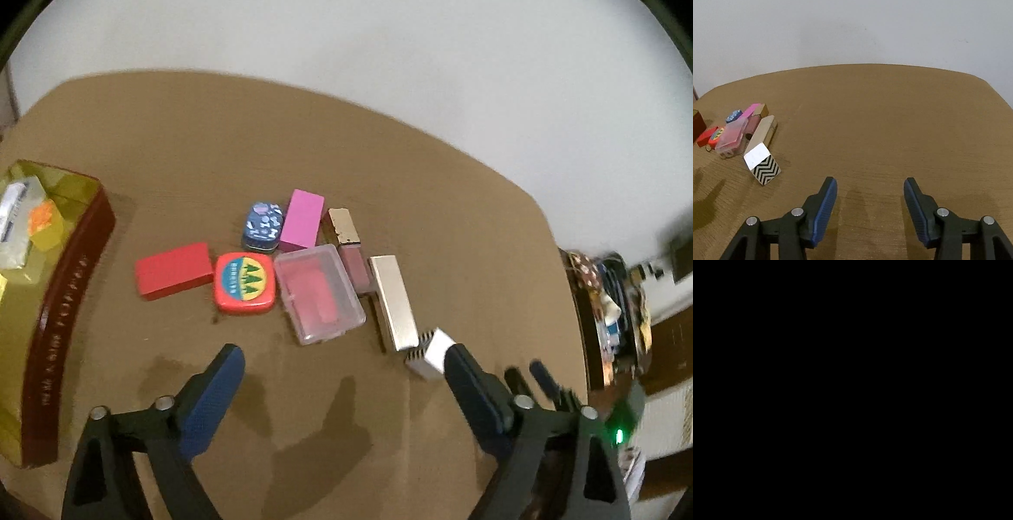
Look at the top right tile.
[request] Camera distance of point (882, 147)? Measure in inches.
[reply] 7.7
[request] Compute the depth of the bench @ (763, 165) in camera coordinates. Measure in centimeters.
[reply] 15.9
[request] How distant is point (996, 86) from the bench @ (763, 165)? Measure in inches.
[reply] 26.9
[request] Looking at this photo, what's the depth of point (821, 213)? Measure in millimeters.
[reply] 83
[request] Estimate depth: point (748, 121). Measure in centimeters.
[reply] 23.8
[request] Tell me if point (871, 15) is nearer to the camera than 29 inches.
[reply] yes
